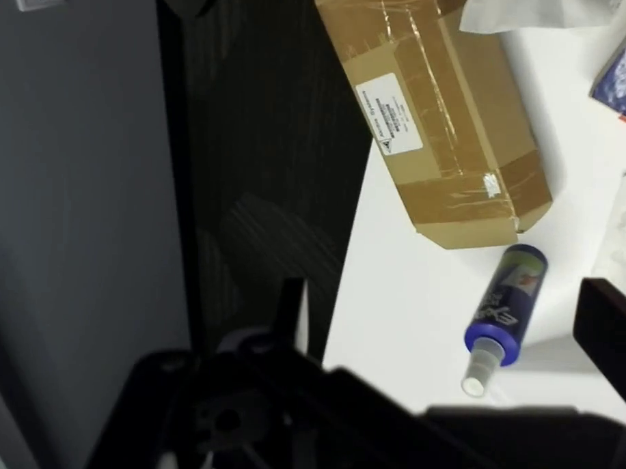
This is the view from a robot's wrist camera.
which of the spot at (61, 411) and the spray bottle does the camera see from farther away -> The spot at (61, 411).
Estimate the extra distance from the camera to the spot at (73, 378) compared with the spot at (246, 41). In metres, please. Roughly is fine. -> Around 0.3 meters.
